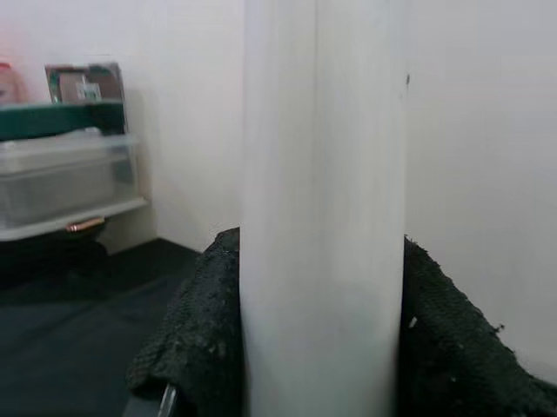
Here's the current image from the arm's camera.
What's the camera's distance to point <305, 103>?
about 0.06 metres
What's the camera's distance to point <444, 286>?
about 0.07 metres
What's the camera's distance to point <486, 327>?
about 0.06 metres
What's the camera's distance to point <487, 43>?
about 0.40 metres
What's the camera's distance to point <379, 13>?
about 0.06 metres
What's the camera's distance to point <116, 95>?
about 0.68 metres
